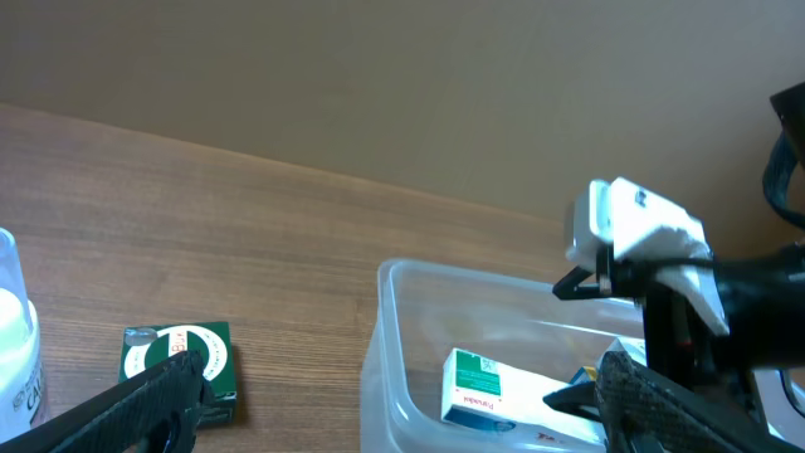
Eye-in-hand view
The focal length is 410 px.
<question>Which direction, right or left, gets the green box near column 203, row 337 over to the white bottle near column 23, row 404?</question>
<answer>left</answer>
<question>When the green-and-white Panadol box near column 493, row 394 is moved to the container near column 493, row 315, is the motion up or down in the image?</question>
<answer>up</answer>
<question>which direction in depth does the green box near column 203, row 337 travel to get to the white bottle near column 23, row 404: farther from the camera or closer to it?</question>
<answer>closer</answer>
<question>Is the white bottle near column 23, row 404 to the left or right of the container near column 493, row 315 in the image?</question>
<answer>left</answer>
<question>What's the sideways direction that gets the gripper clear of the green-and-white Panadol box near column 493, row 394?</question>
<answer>left</answer>
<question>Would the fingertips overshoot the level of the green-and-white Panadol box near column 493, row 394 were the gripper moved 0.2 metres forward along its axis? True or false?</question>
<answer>true</answer>
